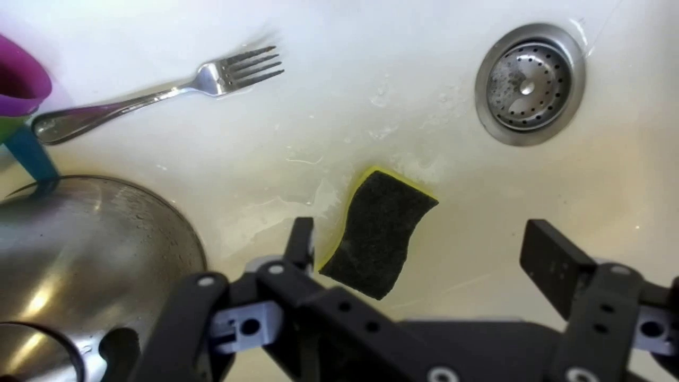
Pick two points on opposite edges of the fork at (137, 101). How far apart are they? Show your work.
Real size ≈ 19.2 cm
Endpoints: (33, 132), (261, 65)
Apparent size = √((261 − 33)² + (132 − 65)²) = 238 px
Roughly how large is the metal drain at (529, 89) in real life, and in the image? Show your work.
Real size ≈ 11.0 cm
Endpoints: (527, 25), (532, 144)
Apparent size = √((532 − 527)² + (144 − 25)²) = 119 px
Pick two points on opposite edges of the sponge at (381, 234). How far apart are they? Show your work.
Real size ≈ 6.8 cm
Endpoints: (345, 217), (407, 246)
Apparent size = √((407 − 345)² + (246 − 217)²) = 68 px
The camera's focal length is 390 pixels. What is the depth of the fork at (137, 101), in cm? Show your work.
Distance from the camera = focal length × real size / apparent size = 390 × 19.2 / 238 = 31.5 cm
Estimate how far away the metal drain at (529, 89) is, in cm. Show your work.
Distance from the camera = focal length × real size / apparent size = 390 × 11.0 / 119 = 36.1 cm
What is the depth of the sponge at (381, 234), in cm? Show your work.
Distance from the camera = focal length × real size / apparent size = 390 × 6.8 / 68 = 39.0 cm
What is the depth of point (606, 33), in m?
0.359
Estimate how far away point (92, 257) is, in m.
0.274
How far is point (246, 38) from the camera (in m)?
0.319
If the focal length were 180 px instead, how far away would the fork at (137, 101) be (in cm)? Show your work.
Distance from the camera = focal length × real size / apparent size = 180 × 19.2 / 238 = 14.5 cm
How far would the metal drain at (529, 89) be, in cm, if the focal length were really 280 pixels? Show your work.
Distance from the camera = focal length × real size / apparent size = 280 × 11.0 / 119 = 25.9 cm
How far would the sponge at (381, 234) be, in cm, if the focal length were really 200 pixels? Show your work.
Distance from the camera = focal length × real size / apparent size = 200 × 6.8 / 68 = 20.0 cm
